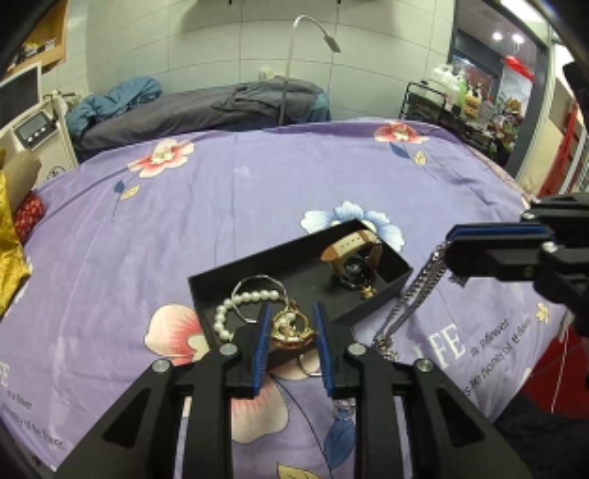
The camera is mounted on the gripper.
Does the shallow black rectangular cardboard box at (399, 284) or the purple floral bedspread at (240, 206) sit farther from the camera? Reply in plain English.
The purple floral bedspread, it's more distant.
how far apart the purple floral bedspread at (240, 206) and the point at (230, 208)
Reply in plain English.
About 1.5cm apart.
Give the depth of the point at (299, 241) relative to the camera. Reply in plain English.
The depth is 23.2cm.
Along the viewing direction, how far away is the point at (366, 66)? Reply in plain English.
100.6cm.
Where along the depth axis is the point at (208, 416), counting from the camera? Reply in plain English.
The depth is 4.7cm.
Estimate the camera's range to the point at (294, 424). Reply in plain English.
Roughly 14.3cm from the viewpoint.
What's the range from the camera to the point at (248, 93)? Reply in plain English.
About 71.4cm from the camera.
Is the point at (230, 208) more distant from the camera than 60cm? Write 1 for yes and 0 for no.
0
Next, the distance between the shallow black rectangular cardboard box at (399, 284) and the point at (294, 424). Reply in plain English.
It comes to 16.2cm.
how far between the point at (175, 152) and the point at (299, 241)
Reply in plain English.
I'd say 42.6cm.
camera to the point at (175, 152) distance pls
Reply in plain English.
Looks like 45.0cm.
